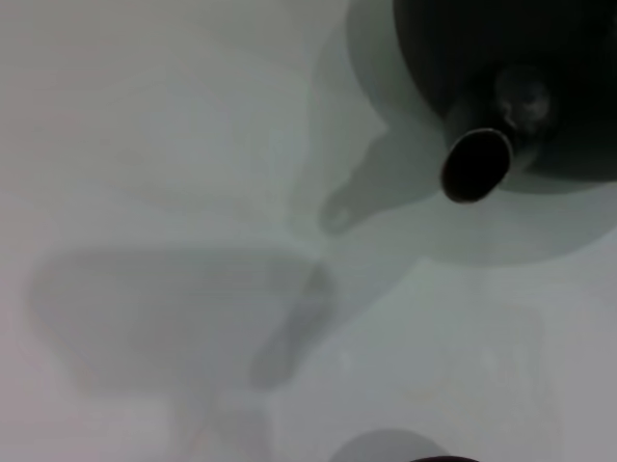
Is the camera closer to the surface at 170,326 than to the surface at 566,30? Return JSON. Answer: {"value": false}
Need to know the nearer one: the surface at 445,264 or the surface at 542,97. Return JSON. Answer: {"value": "surface at 542,97"}
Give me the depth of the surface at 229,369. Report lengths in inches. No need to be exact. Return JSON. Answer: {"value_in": 8}
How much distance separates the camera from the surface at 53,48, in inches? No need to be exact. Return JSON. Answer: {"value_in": 10}
